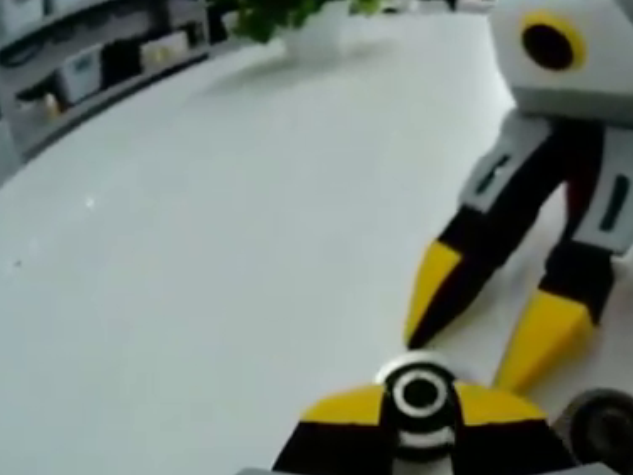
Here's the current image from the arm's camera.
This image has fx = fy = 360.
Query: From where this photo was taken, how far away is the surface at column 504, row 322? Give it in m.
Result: Approximately 0.151 metres.
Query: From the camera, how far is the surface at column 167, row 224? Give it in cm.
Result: Approximately 28.8 centimetres.
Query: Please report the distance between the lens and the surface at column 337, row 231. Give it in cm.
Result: Approximately 23.4 centimetres.
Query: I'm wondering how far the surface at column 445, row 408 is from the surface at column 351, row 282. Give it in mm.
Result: Approximately 97 millimetres.
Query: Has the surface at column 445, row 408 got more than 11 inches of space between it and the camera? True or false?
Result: False.
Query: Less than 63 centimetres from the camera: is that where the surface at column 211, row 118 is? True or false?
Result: True.
